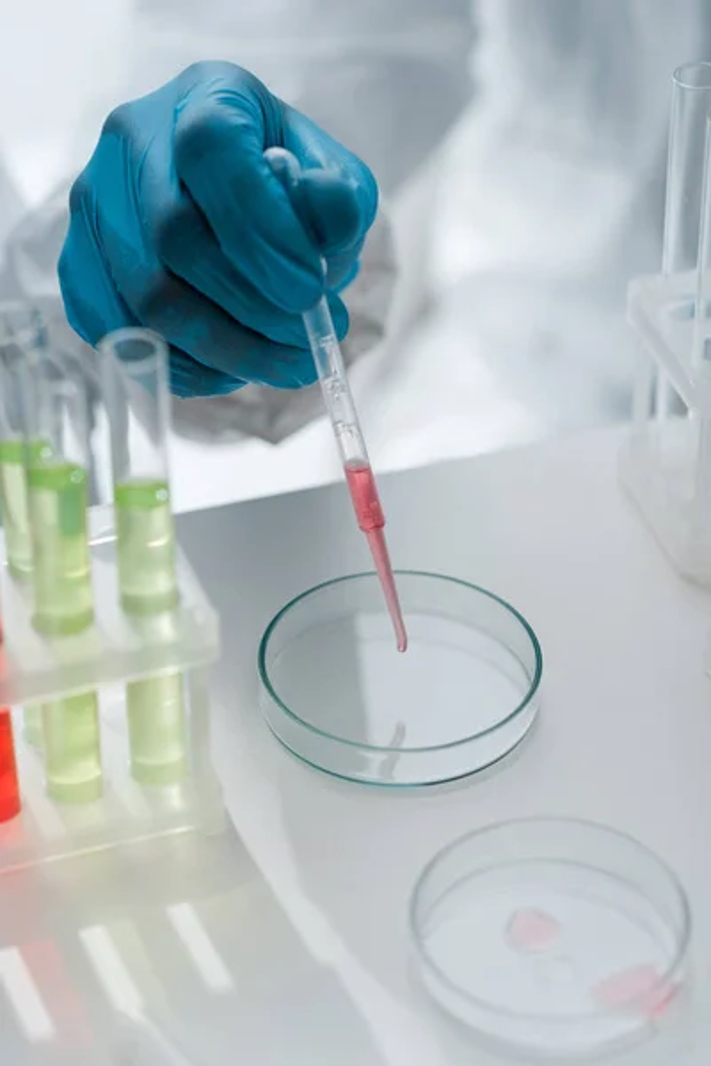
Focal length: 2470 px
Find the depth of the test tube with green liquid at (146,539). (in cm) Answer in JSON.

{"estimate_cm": 68.2}

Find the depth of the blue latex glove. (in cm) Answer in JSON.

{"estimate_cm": 78.0}

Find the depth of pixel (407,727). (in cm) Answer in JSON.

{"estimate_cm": 76.9}

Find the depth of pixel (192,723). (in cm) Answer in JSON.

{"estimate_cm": 71.2}

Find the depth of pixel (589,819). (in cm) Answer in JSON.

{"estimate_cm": 72.7}

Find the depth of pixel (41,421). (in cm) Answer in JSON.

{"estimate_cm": 67.4}

